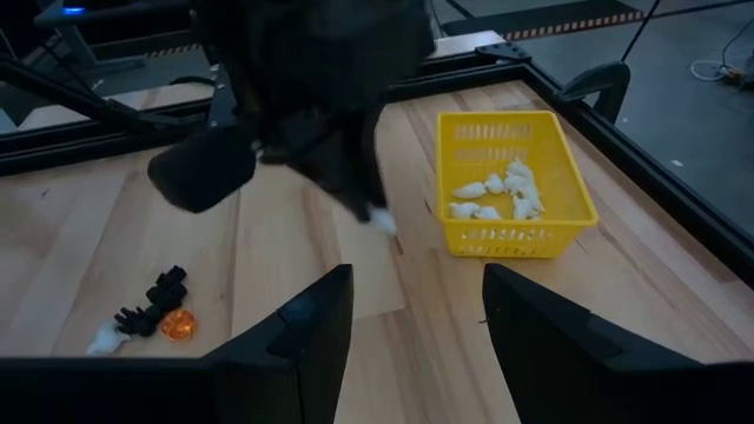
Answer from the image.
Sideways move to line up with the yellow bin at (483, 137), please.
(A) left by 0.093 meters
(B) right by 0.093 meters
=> (B)
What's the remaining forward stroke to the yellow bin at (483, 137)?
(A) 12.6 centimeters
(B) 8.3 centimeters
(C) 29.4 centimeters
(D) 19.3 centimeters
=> (C)
